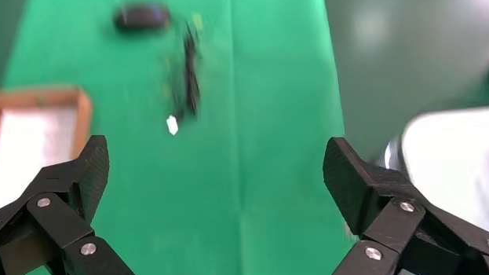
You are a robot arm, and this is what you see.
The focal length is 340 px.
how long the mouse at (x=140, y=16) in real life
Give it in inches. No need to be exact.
4
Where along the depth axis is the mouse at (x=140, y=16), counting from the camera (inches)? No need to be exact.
22
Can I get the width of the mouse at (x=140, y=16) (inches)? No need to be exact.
2
